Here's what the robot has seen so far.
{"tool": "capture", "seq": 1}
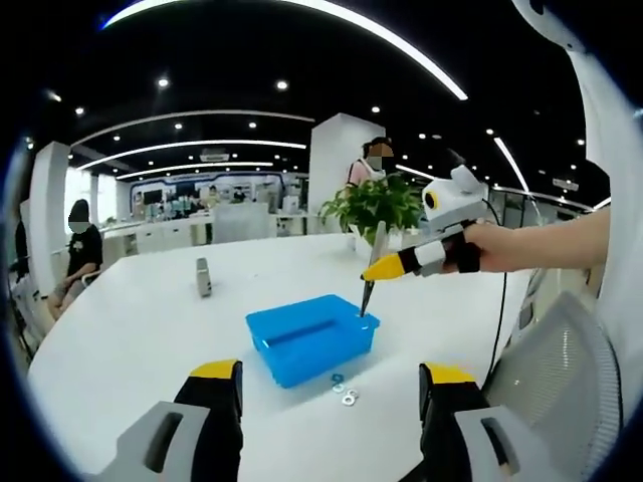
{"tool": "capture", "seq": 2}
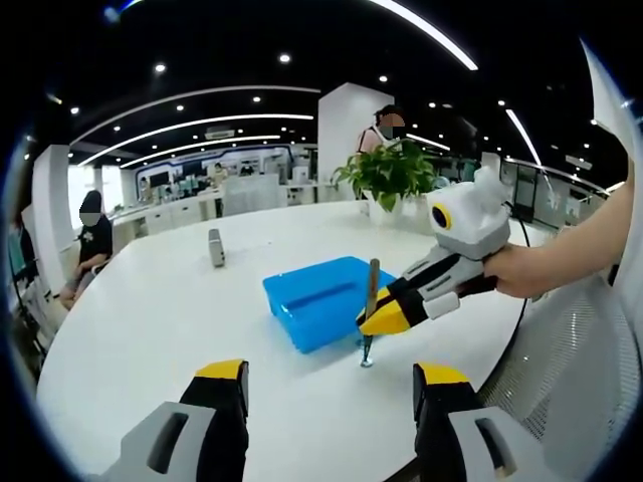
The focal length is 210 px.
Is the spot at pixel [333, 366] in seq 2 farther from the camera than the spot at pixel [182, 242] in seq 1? No.
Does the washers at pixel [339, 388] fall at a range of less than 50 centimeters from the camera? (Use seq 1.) Yes.
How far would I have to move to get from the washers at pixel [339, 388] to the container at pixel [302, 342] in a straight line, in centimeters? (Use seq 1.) 10.5
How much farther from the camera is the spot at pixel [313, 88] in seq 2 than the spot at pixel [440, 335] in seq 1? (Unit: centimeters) 253.8
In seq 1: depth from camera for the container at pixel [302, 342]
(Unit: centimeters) 32.0
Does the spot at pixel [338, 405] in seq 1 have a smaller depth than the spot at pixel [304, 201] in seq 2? Yes.
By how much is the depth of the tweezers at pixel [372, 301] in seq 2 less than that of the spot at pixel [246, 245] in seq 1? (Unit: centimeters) 77.0
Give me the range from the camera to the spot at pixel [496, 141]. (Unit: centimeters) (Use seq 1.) 252.3
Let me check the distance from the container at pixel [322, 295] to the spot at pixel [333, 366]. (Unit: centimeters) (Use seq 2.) 14.0
